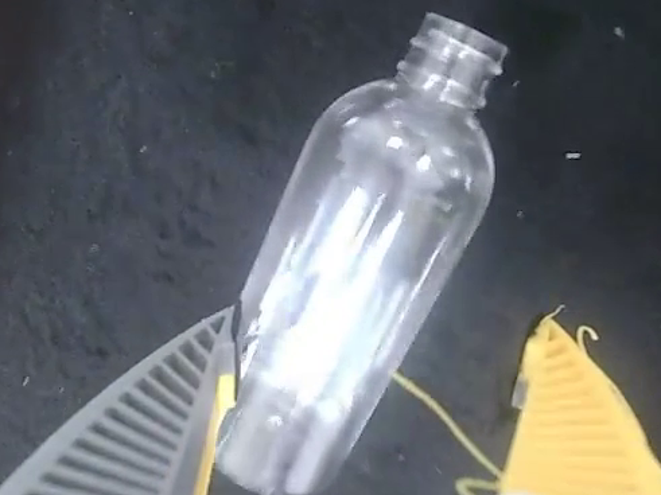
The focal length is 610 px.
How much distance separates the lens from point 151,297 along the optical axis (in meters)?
0.188

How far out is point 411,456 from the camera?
0.616ft

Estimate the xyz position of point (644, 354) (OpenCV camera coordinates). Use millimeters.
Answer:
(83, 28, 166)

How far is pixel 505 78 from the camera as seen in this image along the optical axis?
0.501 feet

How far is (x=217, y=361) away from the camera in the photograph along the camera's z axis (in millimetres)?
116

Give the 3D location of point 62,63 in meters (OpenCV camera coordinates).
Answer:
(-0.076, -0.052, 0.172)

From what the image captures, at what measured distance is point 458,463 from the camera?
0.186m

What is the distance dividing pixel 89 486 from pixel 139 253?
0.109 meters

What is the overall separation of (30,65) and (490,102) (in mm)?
129

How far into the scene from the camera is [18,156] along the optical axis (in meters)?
0.183

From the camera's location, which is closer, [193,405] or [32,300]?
[193,405]

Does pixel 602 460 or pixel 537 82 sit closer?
pixel 602 460

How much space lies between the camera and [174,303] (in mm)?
187

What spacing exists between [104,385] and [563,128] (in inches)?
6.25

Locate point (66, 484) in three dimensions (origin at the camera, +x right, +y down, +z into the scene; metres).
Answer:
(-0.036, 0.032, 0.083)

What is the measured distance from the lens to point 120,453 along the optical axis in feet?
0.296

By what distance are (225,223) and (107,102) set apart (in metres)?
0.048

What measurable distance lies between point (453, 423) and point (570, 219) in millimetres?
68

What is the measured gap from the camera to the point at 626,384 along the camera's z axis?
0.556ft

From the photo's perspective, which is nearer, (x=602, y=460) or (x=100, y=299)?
(x=602, y=460)

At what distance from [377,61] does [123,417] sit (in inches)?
4.16
